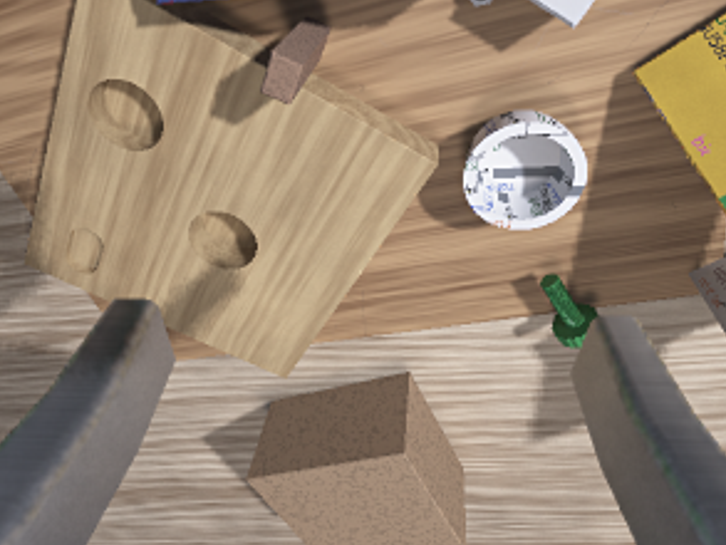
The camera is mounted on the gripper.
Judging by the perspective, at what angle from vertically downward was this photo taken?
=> 39°
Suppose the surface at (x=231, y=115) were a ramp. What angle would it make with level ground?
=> 0°
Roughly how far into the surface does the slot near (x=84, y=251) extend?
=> 5 mm
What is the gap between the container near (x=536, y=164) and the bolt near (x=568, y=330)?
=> 39 mm
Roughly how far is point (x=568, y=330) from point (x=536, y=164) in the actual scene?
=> 90 mm
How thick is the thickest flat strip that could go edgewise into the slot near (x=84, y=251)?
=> 17 mm
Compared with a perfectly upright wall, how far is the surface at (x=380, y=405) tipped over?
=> 0°
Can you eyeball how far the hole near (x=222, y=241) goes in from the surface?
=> 18 mm
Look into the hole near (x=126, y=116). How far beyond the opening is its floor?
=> 14 mm
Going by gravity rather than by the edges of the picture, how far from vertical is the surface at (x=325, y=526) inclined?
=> 90°
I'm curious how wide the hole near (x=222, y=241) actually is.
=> 34 mm
